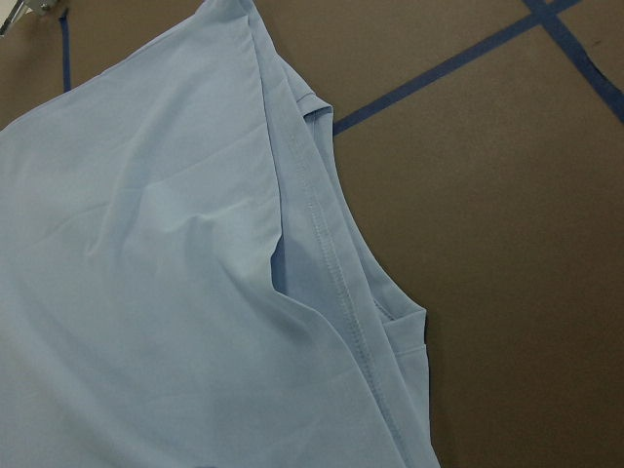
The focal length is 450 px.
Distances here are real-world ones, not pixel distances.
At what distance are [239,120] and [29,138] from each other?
0.890ft

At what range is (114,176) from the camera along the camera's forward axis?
39.8cm

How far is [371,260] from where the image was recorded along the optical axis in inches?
10.68

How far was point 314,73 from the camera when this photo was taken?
0.344m

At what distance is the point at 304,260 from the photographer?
289mm

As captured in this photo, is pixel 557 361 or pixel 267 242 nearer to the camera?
pixel 557 361

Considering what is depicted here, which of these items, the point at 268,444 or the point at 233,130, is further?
the point at 233,130

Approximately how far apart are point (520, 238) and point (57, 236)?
375 mm

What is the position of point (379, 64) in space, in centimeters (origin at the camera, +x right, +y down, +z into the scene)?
(4.7, -11.9, 32.1)

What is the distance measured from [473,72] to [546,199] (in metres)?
0.098

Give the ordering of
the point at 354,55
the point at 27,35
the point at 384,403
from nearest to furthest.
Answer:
the point at 384,403 → the point at 354,55 → the point at 27,35

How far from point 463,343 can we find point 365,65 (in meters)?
0.204

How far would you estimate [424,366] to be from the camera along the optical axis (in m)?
0.238

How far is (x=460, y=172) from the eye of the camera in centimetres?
26.8

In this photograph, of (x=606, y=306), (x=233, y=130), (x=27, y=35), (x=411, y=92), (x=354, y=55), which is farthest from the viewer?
(x=27, y=35)

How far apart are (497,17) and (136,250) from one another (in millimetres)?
309

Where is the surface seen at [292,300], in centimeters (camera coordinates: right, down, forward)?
(-1.3, 4.3, 28.2)

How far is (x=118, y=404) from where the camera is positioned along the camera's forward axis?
31.1 cm

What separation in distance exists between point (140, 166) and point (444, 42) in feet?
0.854

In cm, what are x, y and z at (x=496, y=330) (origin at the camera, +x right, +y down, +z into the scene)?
(9.4, 5.0, 23.1)

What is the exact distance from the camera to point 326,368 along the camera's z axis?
26.0 cm

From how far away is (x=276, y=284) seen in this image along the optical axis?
0.293 m

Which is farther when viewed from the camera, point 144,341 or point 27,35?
point 27,35
